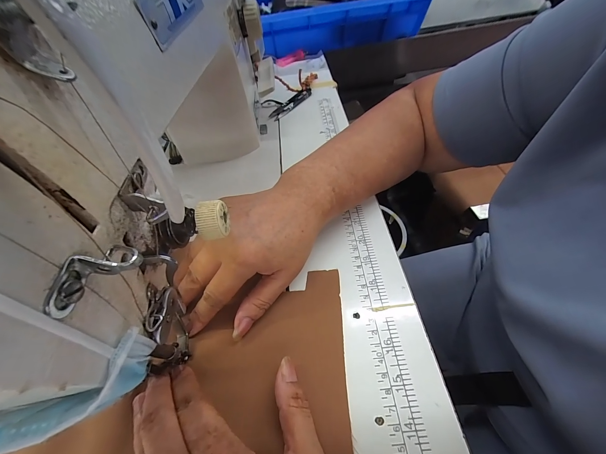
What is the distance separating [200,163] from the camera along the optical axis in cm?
36.2

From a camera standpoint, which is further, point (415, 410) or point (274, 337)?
point (274, 337)

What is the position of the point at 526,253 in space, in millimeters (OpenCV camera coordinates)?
(187, 22, 215)

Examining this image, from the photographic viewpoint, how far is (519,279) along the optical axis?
0.690ft

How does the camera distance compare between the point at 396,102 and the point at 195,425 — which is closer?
the point at 195,425

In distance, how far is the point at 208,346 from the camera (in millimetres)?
209

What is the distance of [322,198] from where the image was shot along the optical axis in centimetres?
22.8

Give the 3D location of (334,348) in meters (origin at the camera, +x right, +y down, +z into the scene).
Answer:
(0.025, 0.094, 0.199)

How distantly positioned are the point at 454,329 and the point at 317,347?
278 millimetres

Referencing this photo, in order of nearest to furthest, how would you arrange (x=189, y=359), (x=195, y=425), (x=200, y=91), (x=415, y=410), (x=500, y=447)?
(x=195, y=425)
(x=415, y=410)
(x=189, y=359)
(x=200, y=91)
(x=500, y=447)

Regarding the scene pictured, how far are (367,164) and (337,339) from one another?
0.547 ft

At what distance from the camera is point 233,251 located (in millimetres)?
189

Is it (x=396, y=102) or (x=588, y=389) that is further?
(x=396, y=102)

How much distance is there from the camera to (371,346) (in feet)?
0.647

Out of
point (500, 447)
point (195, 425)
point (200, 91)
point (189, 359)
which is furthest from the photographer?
point (500, 447)

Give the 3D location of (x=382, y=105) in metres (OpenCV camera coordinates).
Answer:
(0.097, -0.147, 0.310)

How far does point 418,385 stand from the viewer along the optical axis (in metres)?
0.179

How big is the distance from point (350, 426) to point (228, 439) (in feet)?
0.254

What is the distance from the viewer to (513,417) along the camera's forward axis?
0.935ft

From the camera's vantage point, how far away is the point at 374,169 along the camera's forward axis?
0.261 meters

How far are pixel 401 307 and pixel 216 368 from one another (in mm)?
156

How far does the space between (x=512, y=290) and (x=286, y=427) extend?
0.673 feet

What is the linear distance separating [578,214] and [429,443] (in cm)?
19.8
